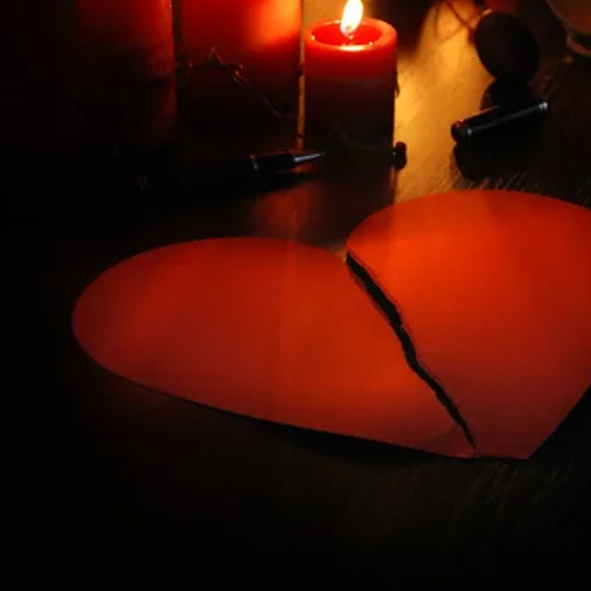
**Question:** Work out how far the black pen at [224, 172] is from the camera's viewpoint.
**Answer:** approximately 114.4 cm

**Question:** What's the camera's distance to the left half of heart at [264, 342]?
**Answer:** approximately 100.7 cm

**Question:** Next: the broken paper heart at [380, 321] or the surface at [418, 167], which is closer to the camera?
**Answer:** the broken paper heart at [380, 321]

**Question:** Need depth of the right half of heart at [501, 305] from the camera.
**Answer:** approximately 103.7 cm

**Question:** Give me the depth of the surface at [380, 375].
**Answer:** approximately 98.8 cm

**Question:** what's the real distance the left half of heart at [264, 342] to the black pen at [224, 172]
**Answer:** approximately 15.9 cm

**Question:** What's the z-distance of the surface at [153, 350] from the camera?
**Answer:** approximately 99.9 cm

